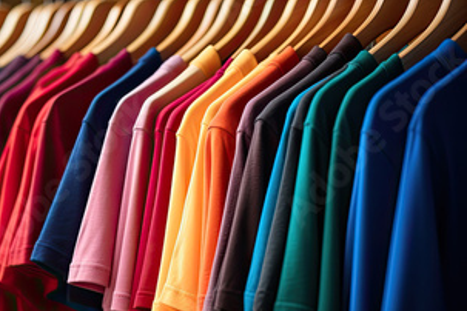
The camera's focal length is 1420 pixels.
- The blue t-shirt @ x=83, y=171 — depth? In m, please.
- 1.56 m
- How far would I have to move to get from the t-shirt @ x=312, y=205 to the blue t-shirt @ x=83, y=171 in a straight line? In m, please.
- 0.30 m
